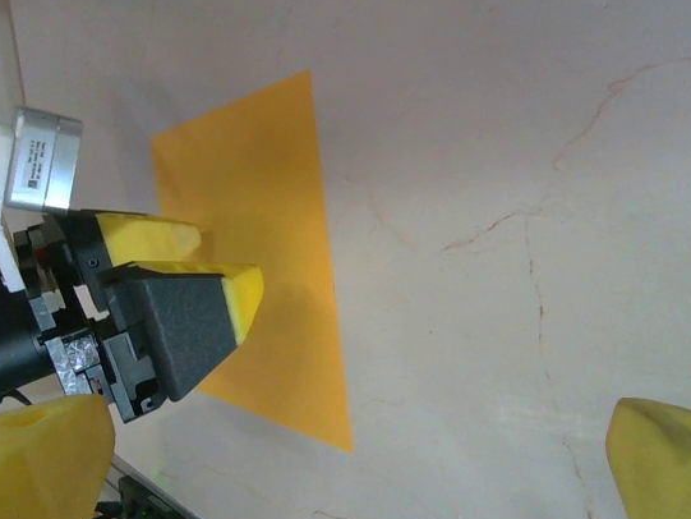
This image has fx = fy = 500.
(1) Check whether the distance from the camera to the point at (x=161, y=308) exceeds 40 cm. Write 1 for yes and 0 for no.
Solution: 0
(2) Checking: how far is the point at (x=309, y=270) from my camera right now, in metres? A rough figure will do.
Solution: about 0.26 m
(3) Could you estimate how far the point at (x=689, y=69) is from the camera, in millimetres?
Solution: about 132 mm
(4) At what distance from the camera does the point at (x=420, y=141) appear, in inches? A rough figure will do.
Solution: about 8 in
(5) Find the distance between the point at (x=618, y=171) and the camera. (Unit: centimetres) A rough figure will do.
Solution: about 15 cm
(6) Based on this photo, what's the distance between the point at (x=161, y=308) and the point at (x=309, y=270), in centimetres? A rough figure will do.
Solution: about 8 cm
